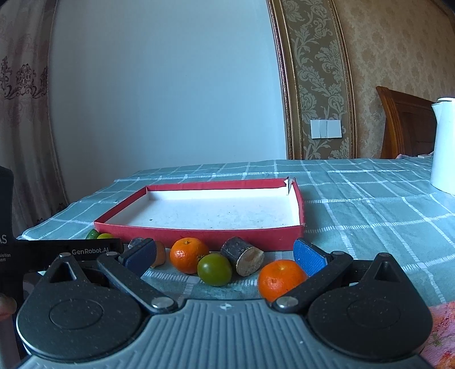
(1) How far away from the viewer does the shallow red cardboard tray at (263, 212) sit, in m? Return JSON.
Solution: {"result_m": 0.350}
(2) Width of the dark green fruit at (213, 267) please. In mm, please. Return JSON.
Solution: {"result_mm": 34}
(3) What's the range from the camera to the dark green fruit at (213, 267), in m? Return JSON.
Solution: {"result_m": 0.194}
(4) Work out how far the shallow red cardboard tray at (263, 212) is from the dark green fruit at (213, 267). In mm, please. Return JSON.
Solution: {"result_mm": 177}
